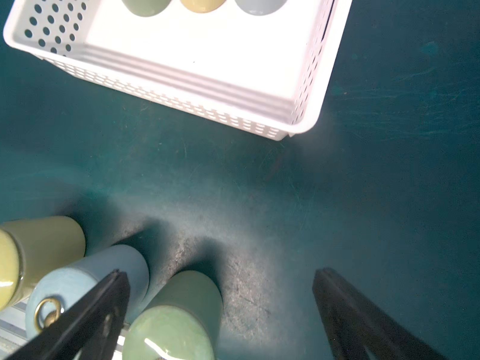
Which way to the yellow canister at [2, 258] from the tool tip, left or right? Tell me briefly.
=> Looks like left.
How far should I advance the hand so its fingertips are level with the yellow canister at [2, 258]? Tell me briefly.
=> Approx. 7.1cm.
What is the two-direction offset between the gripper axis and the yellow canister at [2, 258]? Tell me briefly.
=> Move 20.2cm left and 6.4cm down.
